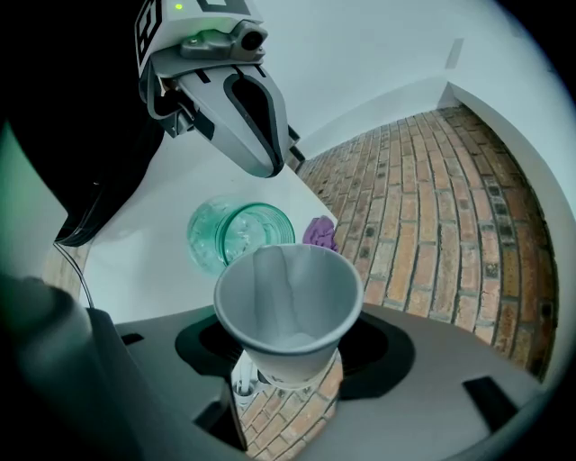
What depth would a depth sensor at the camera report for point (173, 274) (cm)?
The distance from the camera to point (173, 274) is 23.2 cm.
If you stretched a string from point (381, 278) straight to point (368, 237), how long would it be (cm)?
The Euclidean distance from point (381, 278) to point (368, 237) measures 14.6 cm.
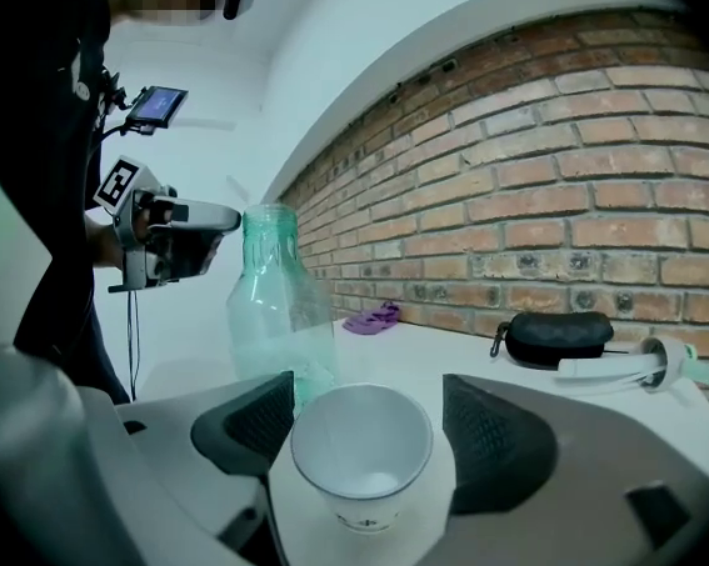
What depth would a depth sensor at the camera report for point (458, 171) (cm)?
The distance from the camera to point (458, 171) is 34.4 cm.
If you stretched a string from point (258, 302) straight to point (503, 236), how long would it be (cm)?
The Euclidean distance from point (258, 302) to point (503, 236) measures 41.2 cm.
